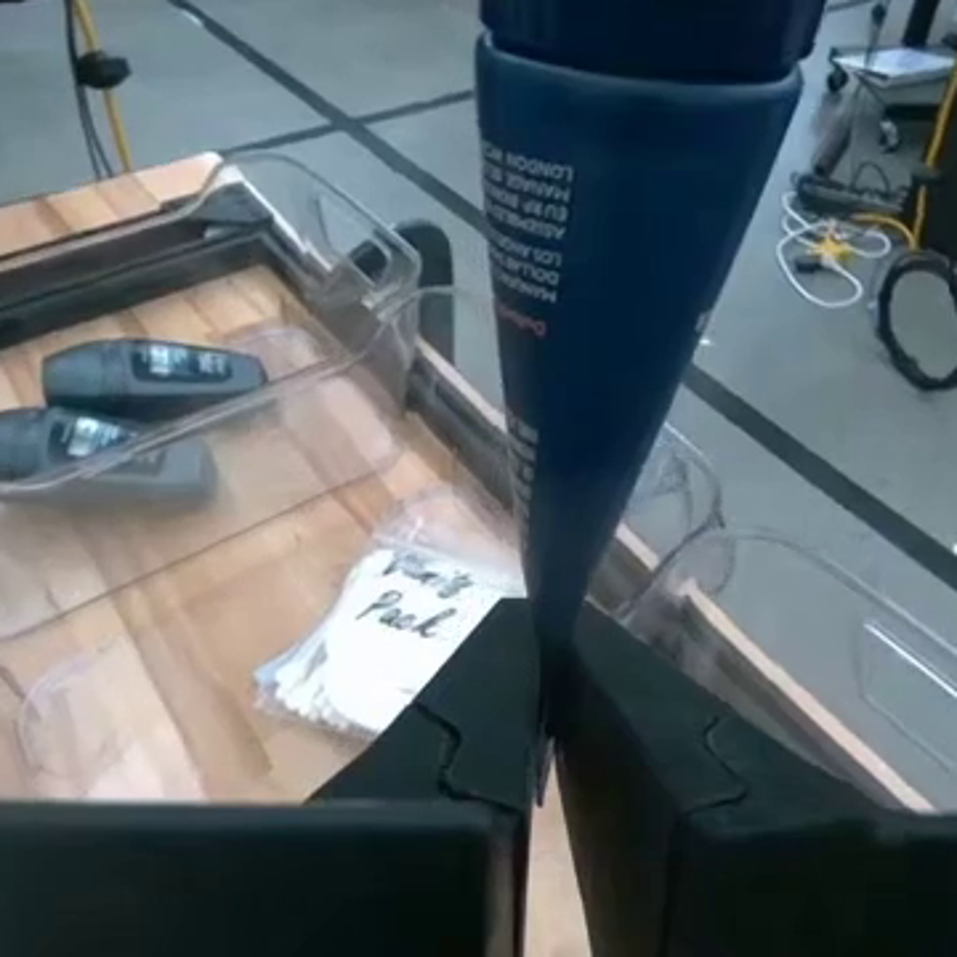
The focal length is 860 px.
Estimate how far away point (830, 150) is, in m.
2.575
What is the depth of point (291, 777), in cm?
32.4
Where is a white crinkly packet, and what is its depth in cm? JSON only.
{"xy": [381, 626], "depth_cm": 33.7}
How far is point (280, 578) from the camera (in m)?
0.394
